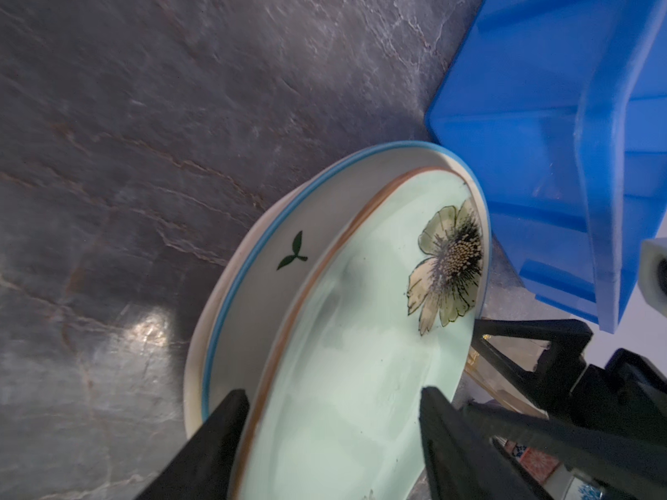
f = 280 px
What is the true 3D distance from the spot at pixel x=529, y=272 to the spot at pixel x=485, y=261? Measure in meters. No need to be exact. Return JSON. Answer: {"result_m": 0.18}
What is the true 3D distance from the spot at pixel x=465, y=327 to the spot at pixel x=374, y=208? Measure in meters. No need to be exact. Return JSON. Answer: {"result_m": 0.15}
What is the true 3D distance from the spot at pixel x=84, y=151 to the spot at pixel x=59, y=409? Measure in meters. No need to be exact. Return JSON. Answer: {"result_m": 0.09}
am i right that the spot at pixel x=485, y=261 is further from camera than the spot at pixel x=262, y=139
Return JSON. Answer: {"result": true}
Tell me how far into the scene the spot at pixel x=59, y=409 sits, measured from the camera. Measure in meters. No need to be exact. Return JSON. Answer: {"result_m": 0.11}
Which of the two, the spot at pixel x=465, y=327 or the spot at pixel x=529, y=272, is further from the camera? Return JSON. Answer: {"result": "spot at pixel x=529, y=272"}
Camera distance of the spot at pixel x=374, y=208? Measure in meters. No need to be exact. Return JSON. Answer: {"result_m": 0.10}
